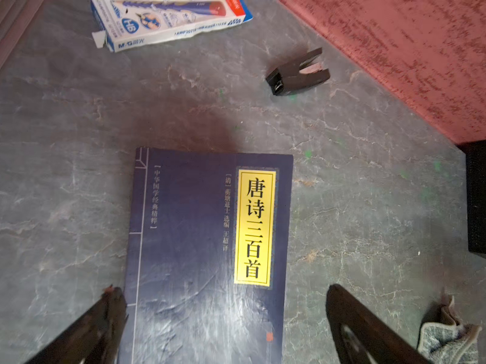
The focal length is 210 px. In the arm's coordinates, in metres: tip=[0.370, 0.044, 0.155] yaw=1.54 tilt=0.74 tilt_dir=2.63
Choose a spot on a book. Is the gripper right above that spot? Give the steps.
Book: pixel (205, 236)
Spot straight below the gripper: (187, 261)
Gap right in the picture: about 0.013 m
Gap up in the picture: about 0.019 m
Picture right, in the arm's axes = (cos(yaw), sin(yaw)) = (cos(1.54), sin(1.54)) = (0.031, 1.000)
Picture up, in the arm's axes = (-sin(yaw), cos(yaw)) = (-1.000, 0.031)
Move = gap right * picture right + gap up * picture up = 0.013 * (0.031, 1.000) + 0.019 * (-1.000, 0.031) = (-0.019, 0.014) m
Goal = tip + move = (0.370, 0.044) + (-0.019, 0.014) = (0.351, 0.058) m
Distance to move = sqrt((-0.019)^2 + 0.014^2) = 0.024 m
Lined up (within 0.02 m)? 0.024 >= 0.02, so no
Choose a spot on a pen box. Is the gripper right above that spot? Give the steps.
Pen box: pixel (170, 22)
Spot straight below the gripper: (187, 261)
Gap right in the picture: about -0.021 m
Gap up in the picture: about 0.245 m
Picture right, in the arm's axes = (cos(yaw), sin(yaw)) = (cos(1.54), sin(1.54)) = (0.031, 1.000)
Picture up, in the arm's axes = (-sin(yaw), cos(yaw)) = (-1.000, 0.031)
Move = gap right * picture right + gap up * picture up = -0.021 * (0.031, 1.000) + 0.245 * (-1.000, 0.031) = (-0.246, -0.013) m
Goal = tip + move = (0.370, 0.044) + (-0.246, -0.013) = (0.124, 0.031) m
Distance to move = sqrt((-0.246)^2 + (-0.013)^2) = 0.246 m
Lined up (within 0.02 m)? 0.246 >= 0.02, so no
